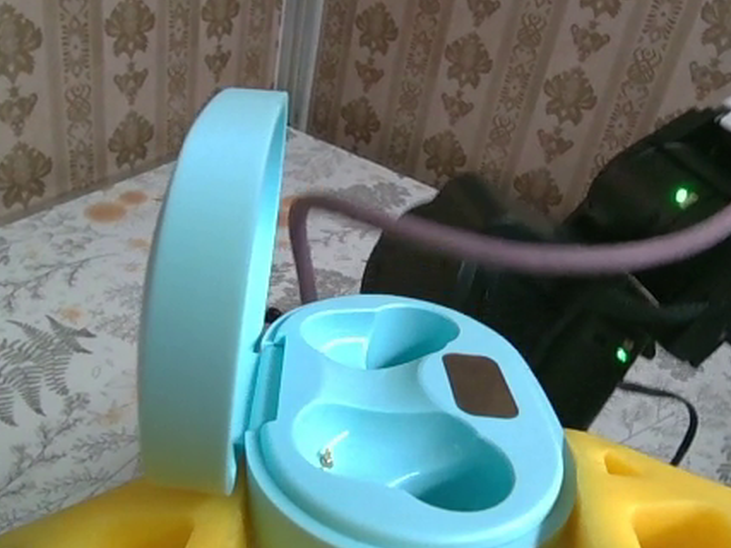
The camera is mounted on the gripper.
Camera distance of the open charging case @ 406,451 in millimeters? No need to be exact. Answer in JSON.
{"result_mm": 83}
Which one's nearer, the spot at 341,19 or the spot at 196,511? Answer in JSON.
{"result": "spot at 196,511"}
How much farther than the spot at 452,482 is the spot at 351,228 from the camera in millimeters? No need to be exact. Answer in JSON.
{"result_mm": 678}
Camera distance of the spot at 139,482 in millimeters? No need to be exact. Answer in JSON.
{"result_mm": 78}
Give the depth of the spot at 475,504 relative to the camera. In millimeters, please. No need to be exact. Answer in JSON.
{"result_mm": 79}
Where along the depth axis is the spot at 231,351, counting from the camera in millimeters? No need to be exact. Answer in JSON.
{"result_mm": 63}
